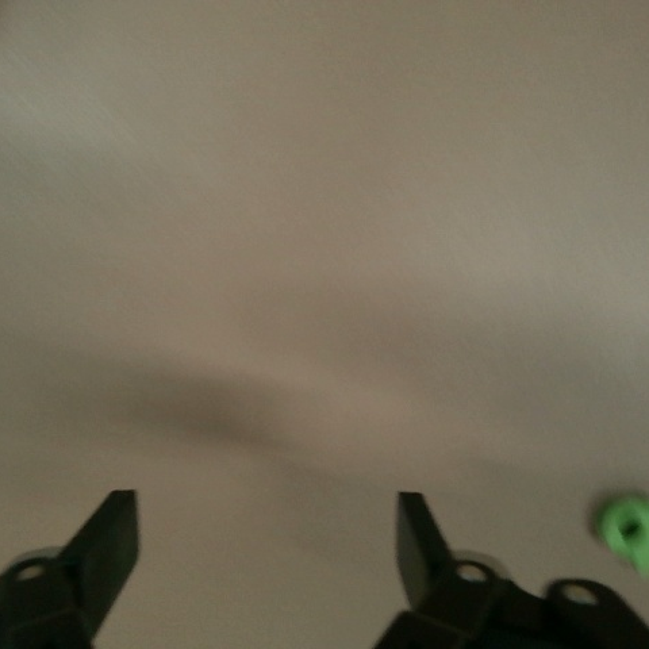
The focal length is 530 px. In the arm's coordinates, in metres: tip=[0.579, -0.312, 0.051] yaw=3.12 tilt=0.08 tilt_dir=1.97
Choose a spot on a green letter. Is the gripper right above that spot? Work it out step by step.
Green letter: pixel (633, 526)
Where the gripper would land: (270, 456)
Offset right in the image ~ 0.160 m
Offset up in the image ~ -0.039 m
Image right, in the arm's axes = (cos(yaw), sin(yaw)) = (cos(3.12), sin(3.12)) = (-1.000, 0.022)
Image up, in the arm's axes = (-sin(yaw), cos(yaw)) = (-0.022, -1.000)
Move = offset right * image right + offset up * image up = 0.160 * (-1.000, 0.022) + (-0.039) * (-0.022, -1.000) = (-0.159, 0.043) m
Target = tip + move = (0.579, -0.312) + (-0.159, 0.043) = (0.420, -0.269) m
Length of the move = sqrt((-0.159)**2 + 0.043**2) = 0.165 m
Lined up (within 0.02 m)? 0.165 >= 0.02, so no
